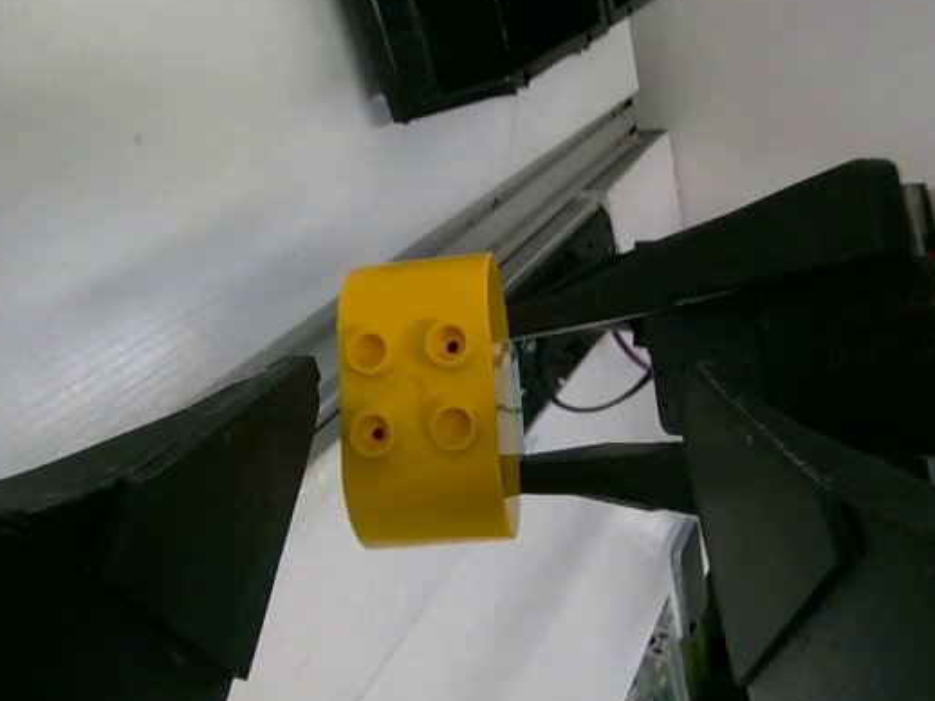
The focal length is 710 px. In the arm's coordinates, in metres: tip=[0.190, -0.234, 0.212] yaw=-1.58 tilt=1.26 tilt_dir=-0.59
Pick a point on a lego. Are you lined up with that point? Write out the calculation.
Lego: at (434, 434)
Spot straight below the gripper: (22, 351)
Offset right in the picture ≈ -0.008 m (as if seen from straight overhead; perspective puts the point's pixel right of the landing spot)
Offset up in the picture ≈ -0.012 m
Picture right, in the arm's axes = (cos(yaw), sin(yaw)) = (cos(-1.58), sin(-1.58)) = (-0.009, -1.000)
Picture up, in the arm's axes = (-sin(yaw), cos(yaw)) = (1.000, -0.009)
Move = offset right × picture right + offset up × picture up = -0.008 × (-0.009, -1.000) + (-0.012) × (1.000, -0.009) = (-0.012, 0.008) m
Target = tip + move = (0.190, -0.234) + (-0.012, 0.008) = (0.178, -0.226) m
Distance to move = √((-0.012)² + 0.008²) = 0.014 m
Lined up (within 0.02 m)? 0.014 < 0.02, so yes
